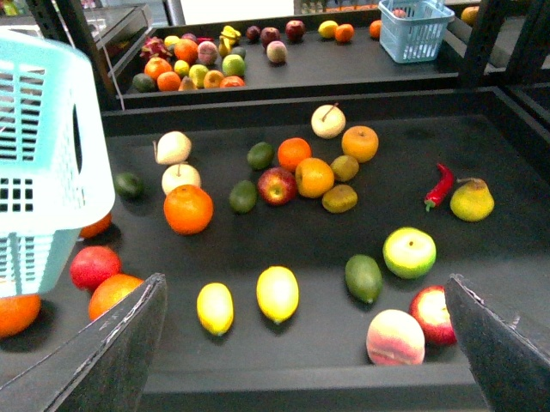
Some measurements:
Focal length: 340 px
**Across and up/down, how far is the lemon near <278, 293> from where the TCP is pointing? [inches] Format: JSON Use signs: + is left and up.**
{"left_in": 0.2, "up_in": -12.2}

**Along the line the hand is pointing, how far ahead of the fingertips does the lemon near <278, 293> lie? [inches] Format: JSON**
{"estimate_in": 12.6}

